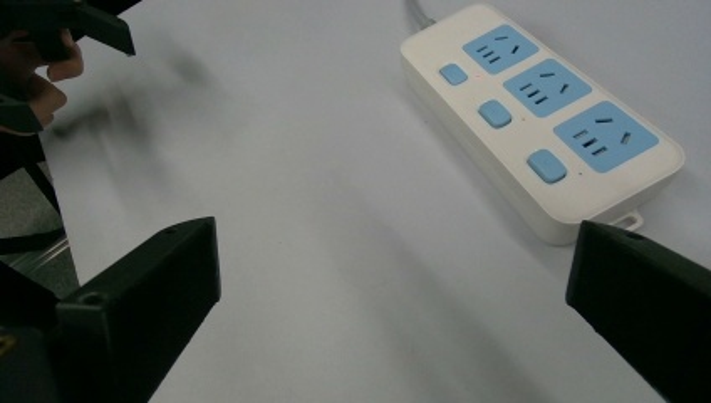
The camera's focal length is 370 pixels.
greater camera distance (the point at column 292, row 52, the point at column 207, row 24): point at column 207, row 24
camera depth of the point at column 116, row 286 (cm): 6
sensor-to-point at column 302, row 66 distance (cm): 31
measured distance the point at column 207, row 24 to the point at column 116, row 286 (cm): 40
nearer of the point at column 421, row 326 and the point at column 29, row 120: point at column 421, row 326
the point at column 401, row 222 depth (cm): 22
